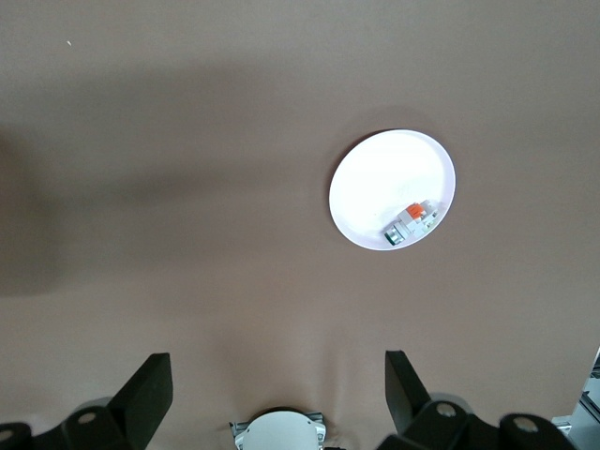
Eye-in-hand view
Query: How far would the fingers have to move in a straight line to touch the white plate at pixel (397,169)?
Result: 409 millimetres
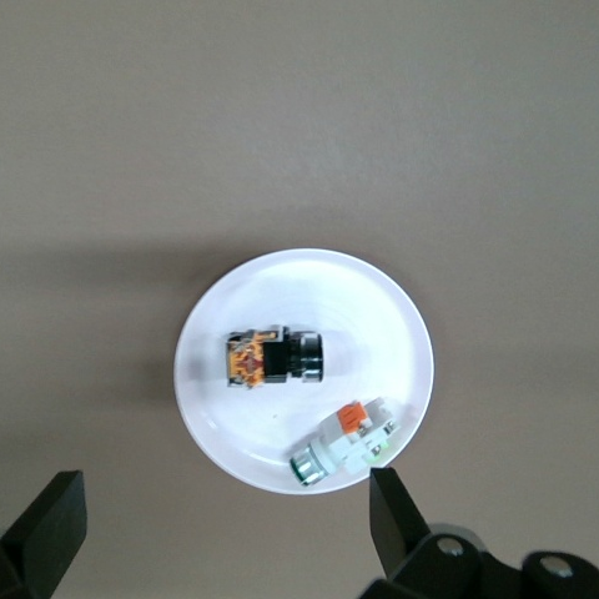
Query: How far would the fingers have to move in a straight line to touch the white plate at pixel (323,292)?
Result: 204 millimetres
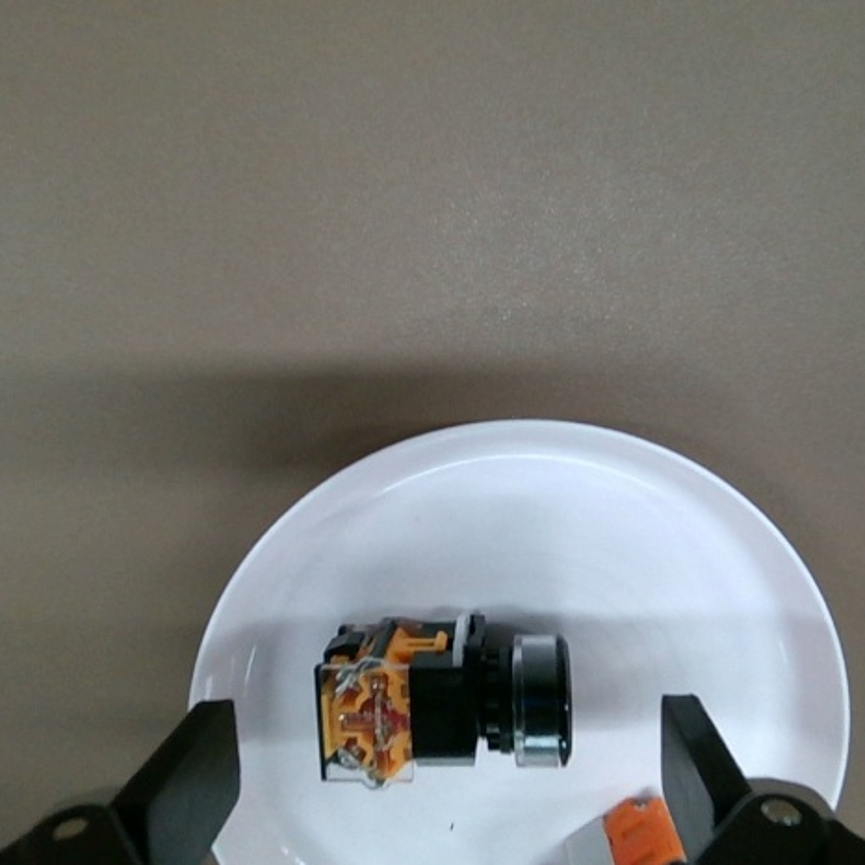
Query: How far would the fingers have to move in a straight line to touch the white plate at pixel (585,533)?
Result: 66 millimetres
